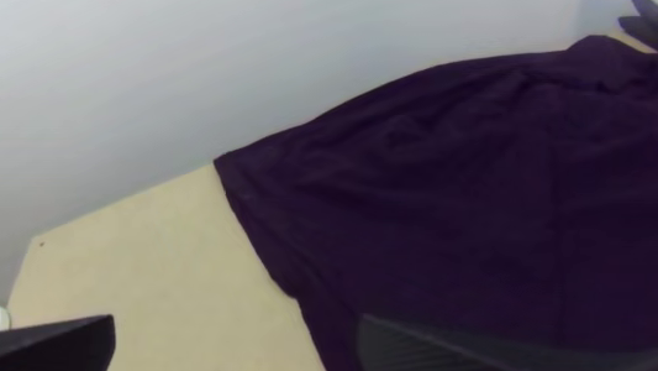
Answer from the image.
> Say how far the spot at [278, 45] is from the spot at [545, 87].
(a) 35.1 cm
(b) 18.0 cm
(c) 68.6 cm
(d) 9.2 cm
(a) 35.1 cm
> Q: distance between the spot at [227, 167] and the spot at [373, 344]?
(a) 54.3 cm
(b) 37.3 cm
(b) 37.3 cm
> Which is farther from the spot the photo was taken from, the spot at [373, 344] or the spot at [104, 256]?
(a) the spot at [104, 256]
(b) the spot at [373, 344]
(a) the spot at [104, 256]
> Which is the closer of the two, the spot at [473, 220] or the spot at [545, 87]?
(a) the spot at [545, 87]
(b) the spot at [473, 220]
(b) the spot at [473, 220]
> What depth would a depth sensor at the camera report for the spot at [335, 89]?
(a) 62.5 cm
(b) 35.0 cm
(a) 62.5 cm
